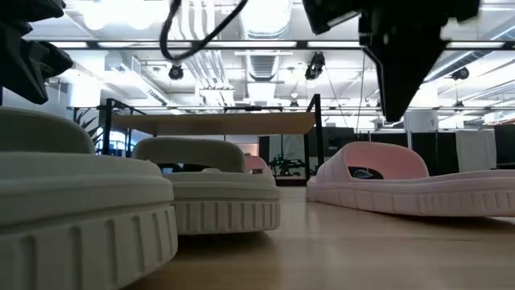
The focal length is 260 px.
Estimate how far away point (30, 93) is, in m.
0.283
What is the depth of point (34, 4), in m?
0.295
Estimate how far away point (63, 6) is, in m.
0.328
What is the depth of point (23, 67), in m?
0.281
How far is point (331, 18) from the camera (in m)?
0.231
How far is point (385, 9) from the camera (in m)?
0.158
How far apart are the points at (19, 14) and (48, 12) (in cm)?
2.8
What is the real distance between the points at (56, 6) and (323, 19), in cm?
30.5
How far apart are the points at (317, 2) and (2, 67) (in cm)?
32.3
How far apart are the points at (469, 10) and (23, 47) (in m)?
0.415
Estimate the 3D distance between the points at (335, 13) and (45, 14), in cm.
33.5
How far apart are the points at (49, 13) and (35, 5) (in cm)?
1.8
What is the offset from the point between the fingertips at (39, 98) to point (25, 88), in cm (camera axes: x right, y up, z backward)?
-0.8, 1.0, 0.9
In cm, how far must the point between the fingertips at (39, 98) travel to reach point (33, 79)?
2.1
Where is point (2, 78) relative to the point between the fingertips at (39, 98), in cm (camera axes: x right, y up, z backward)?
-2.7, 1.8, 1.5
